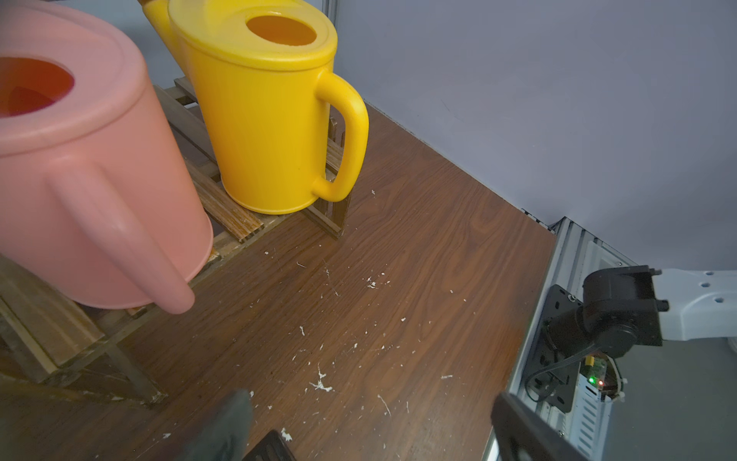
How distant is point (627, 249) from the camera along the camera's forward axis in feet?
1.798

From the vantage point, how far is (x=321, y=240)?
440 mm

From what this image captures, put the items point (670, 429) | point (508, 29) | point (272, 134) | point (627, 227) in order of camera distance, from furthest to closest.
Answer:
point (627, 227), point (508, 29), point (670, 429), point (272, 134)

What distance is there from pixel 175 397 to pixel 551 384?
0.477 meters

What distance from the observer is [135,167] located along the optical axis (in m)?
0.115

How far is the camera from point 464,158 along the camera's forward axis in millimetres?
642

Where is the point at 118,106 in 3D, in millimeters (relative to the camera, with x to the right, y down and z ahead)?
(-102, -54, 105)

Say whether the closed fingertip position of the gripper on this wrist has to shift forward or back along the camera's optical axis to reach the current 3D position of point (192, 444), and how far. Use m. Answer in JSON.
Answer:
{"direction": "back", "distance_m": 0.030}

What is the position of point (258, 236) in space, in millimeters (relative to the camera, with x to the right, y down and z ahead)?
(-101, -10, 237)

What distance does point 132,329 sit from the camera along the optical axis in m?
0.176

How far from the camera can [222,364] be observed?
306 mm

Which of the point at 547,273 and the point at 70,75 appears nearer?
the point at 70,75

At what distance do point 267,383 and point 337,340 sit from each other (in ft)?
0.311

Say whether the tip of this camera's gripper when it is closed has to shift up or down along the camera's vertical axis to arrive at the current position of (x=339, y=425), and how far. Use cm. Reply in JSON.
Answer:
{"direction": "down", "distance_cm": 14.1}

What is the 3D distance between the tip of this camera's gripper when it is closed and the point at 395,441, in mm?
264

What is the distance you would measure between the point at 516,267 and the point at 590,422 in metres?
0.241

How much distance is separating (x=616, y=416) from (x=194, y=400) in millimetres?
568

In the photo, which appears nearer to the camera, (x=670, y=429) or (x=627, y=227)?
(x=670, y=429)

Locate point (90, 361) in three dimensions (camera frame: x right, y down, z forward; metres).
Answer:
(-0.173, 0.065, 0.160)

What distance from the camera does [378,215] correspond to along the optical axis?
19.97 inches

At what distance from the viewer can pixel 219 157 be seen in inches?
8.19

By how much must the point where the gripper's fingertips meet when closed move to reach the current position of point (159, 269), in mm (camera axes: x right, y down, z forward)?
(-98, -41, 25)

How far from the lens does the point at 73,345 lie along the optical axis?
15.5cm

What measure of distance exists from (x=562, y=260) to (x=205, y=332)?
63.2cm

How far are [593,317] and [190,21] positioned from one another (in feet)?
1.495

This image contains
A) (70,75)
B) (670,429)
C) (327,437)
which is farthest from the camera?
(670,429)

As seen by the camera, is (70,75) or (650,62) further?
(650,62)
